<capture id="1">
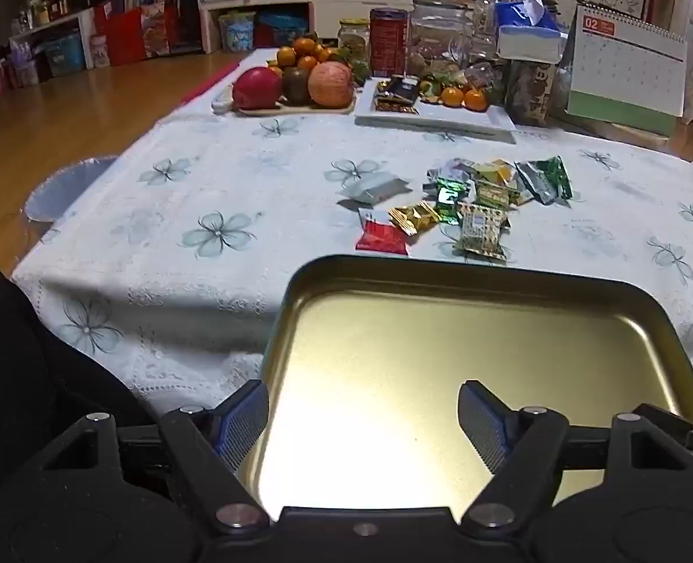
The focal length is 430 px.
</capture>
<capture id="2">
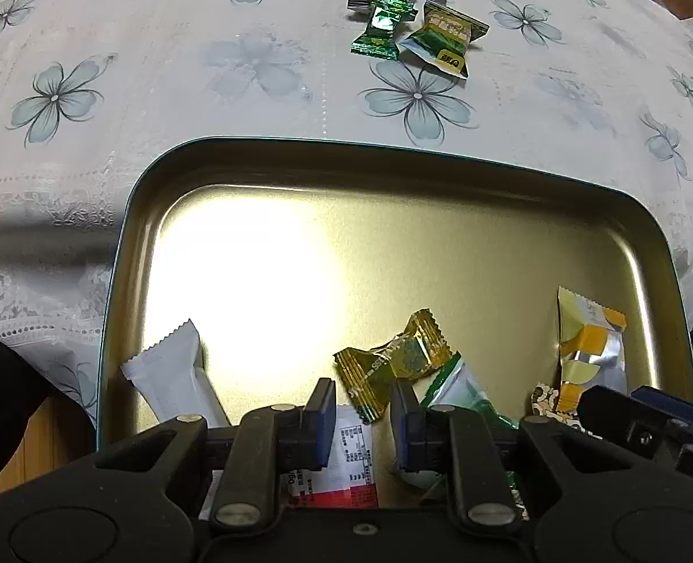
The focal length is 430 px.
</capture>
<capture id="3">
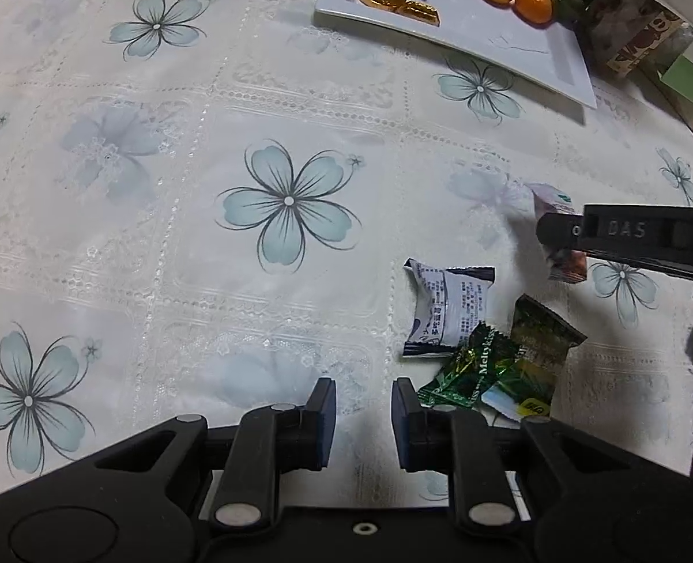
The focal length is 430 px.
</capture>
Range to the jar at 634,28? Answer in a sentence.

From the lens, the jar at 634,28 is about 11.6 inches away.

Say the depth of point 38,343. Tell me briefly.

Looking through the camera, point 38,343 is about 7.4 inches away.

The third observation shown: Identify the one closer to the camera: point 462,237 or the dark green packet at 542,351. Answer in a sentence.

Between the dark green packet at 542,351 and point 462,237, the nearer to the camera turns out to be the dark green packet at 542,351.

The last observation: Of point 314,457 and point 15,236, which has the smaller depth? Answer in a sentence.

For point 314,457 versus point 15,236, closer to the camera is point 314,457.

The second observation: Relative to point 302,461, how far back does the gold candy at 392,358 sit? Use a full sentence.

The depth of the gold candy at 392,358 minus the depth of point 302,461 comes out to 3.4 inches.

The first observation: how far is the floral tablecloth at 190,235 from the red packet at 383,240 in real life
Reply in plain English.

Straight-line distance, the red packet at 383,240 to the floral tablecloth at 190,235: 7.7 inches.

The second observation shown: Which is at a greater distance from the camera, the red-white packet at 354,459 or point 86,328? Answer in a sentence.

Comparing point 86,328 and the red-white packet at 354,459, the more distant object is point 86,328.

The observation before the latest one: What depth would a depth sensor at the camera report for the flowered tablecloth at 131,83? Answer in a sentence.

The z-distance from the camera to the flowered tablecloth at 131,83 is 9.5 inches.

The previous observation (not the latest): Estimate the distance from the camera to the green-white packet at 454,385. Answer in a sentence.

The camera is separated from the green-white packet at 454,385 by 7.4 inches.

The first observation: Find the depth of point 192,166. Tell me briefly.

Point 192,166 has a depth from the camera of 21.1 inches.

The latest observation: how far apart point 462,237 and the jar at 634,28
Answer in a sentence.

As the crow flies, point 462,237 to the jar at 634,28 is 12.0 inches.

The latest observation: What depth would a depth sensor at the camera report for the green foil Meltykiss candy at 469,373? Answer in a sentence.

Judging by eye, the green foil Meltykiss candy at 469,373 is 8.7 inches from the camera.

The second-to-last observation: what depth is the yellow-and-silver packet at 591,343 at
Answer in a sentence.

Judging by eye, the yellow-and-silver packet at 591,343 is 8.2 inches from the camera.

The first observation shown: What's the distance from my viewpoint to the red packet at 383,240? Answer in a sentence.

Judging by eye, the red packet at 383,240 is 15.7 inches from the camera.

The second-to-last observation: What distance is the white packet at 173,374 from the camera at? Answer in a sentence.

Looking through the camera, the white packet at 173,374 is about 6.7 inches away.

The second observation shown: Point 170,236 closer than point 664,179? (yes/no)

Yes

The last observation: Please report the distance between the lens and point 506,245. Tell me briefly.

The camera sees point 506,245 at a depth of 10.5 inches.

